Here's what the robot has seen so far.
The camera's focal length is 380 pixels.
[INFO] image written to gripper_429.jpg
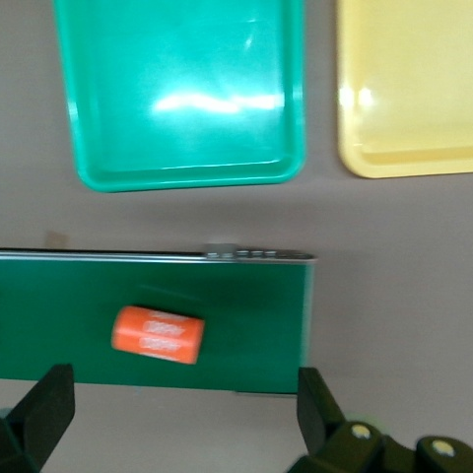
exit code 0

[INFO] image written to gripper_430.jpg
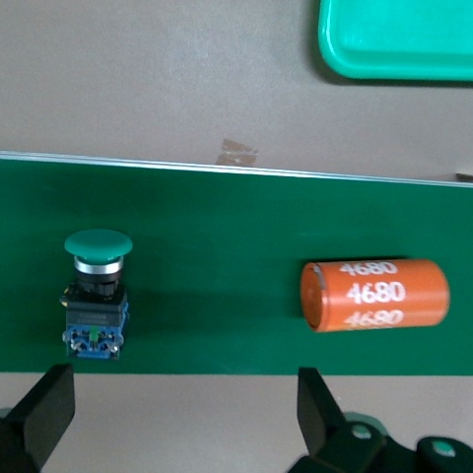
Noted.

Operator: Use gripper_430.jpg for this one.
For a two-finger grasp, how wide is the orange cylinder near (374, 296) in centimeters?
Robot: 4.3
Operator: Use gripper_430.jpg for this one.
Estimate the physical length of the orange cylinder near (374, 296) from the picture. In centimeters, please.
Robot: 9.5
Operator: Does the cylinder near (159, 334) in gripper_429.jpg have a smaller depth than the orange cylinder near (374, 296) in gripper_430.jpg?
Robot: no
